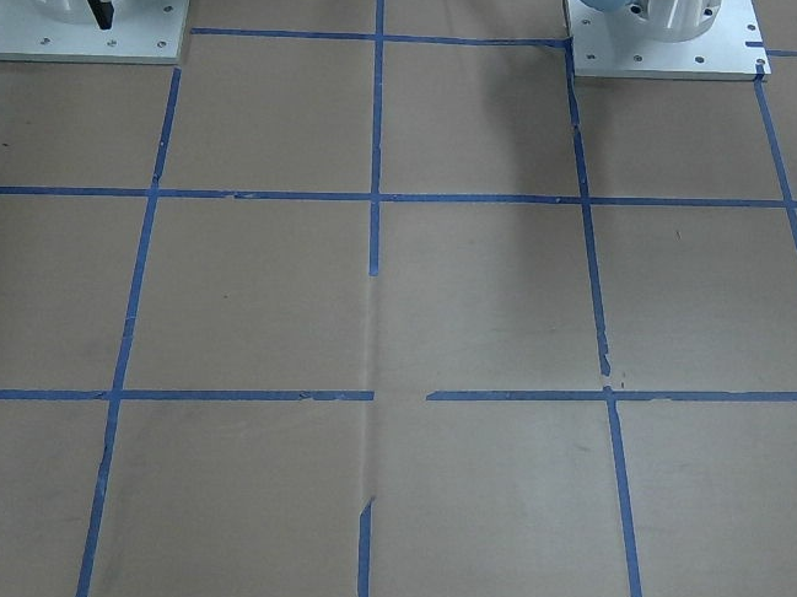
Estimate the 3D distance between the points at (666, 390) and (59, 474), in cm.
59.4
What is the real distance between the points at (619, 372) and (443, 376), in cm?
18.0
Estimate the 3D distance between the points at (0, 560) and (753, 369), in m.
0.74
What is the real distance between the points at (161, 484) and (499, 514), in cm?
31.7
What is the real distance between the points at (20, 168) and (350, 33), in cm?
42.5
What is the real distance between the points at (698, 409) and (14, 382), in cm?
67.9
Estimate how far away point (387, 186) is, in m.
0.98
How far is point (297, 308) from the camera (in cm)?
89.9
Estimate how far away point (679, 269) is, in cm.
94.1
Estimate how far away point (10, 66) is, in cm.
103.9
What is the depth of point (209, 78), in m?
1.04
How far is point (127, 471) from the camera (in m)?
0.80
